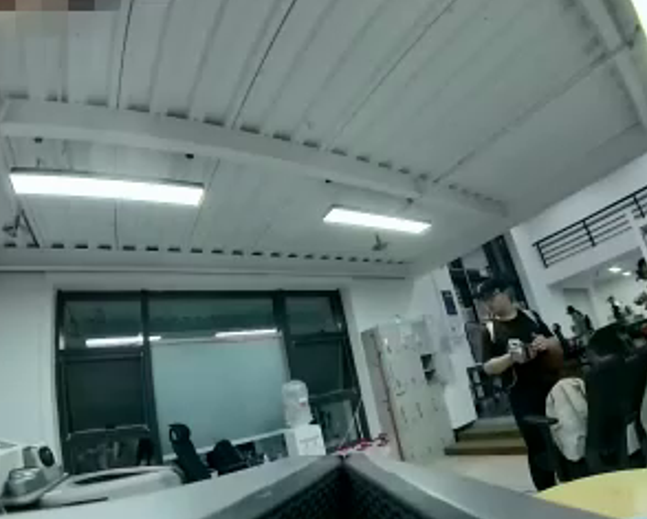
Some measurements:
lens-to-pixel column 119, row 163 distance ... 2.41 meters
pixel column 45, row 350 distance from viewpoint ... 2.98 meters
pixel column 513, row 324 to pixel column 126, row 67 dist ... 3.02 meters
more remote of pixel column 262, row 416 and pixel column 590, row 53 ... Pixel column 262, row 416
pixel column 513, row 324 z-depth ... 2.13 meters
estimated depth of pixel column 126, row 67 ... 1.72 meters
